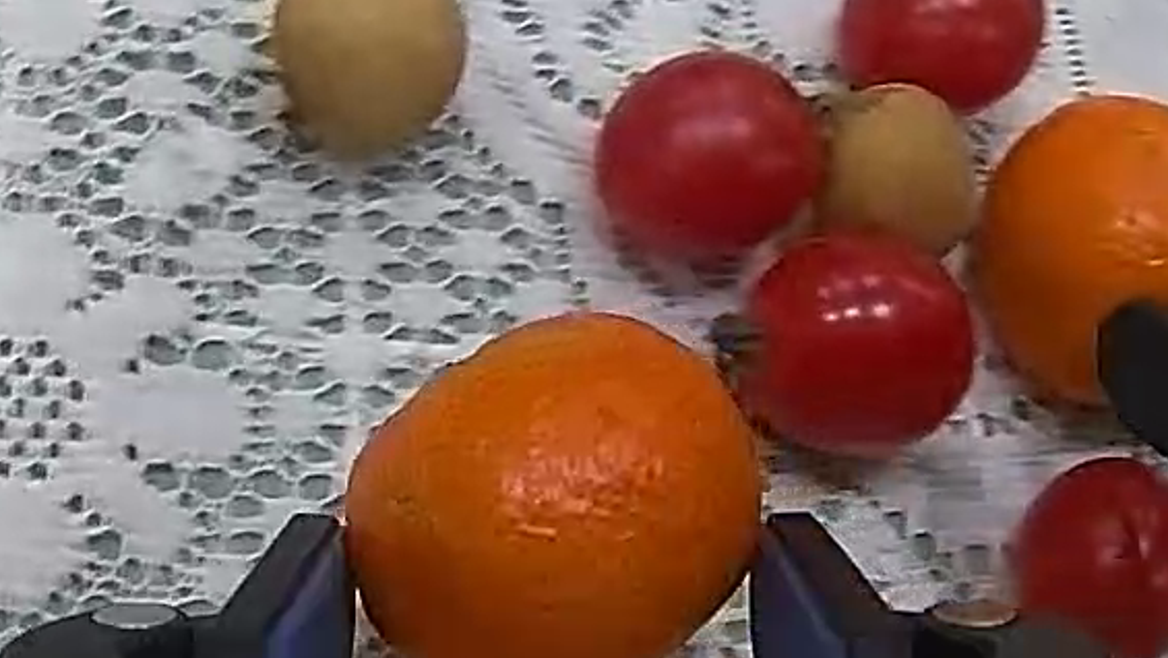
In the picture, would the orange near (555, 507) be moved right or left to get to the red fruit near (852, 340)?

Right

Is the red tomato near (945, 13) farther from or closer to the camera than the orange near (555, 507)? State which.

Farther

Camera-relative depth: does the orange near (555, 507) move closer or farther to get to the red fruit near (852, 340)?

Farther

To get to the orange near (555, 507), what vertical direction in the photo does the red tomato near (945, 13) need to move in?

Down

Relative to the red tomato near (945, 13), is the orange near (555, 507) on the left or the right in the image?

Left

Is the orange near (555, 507) narrow enough to go between the gripper's fingers at their full opening of 7 centimeters? Answer yes or no.

Yes

